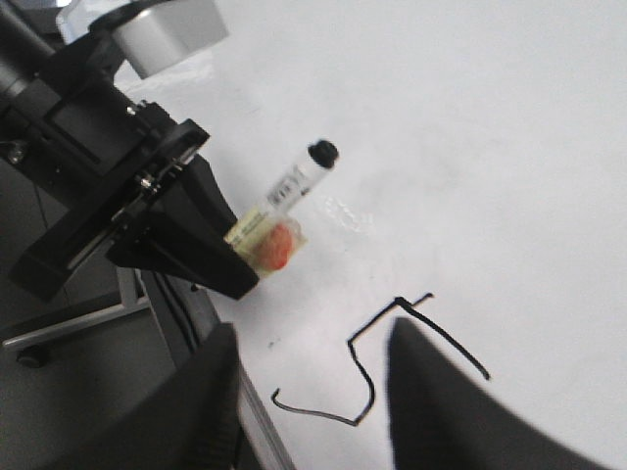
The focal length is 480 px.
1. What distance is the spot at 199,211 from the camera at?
It's about 0.251 meters away.
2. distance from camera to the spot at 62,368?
Around 1.225 meters.
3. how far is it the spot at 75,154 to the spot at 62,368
Just about 1.194 meters.
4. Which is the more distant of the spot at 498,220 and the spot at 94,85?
The spot at 498,220 is the more distant one.
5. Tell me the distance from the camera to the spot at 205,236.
Looks like 0.249 meters.
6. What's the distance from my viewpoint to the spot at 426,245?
Looks like 0.307 meters.
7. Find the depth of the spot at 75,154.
Roughly 0.232 meters from the viewpoint.
